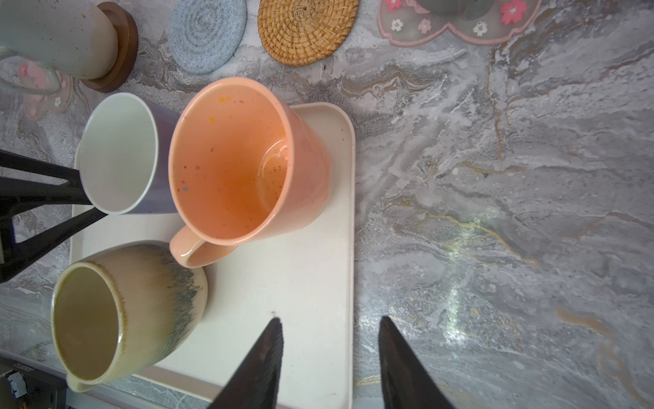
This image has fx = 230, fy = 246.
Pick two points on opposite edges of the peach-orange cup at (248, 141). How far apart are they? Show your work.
True size ≈ 8.5 cm
Edge pixels: (247, 79), (250, 241)
Size in the image = sqrt((250 - 247)^2 + (241 - 79)^2) = 162 px
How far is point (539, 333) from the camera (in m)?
0.163
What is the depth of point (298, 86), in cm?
22.8
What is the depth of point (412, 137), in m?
0.194
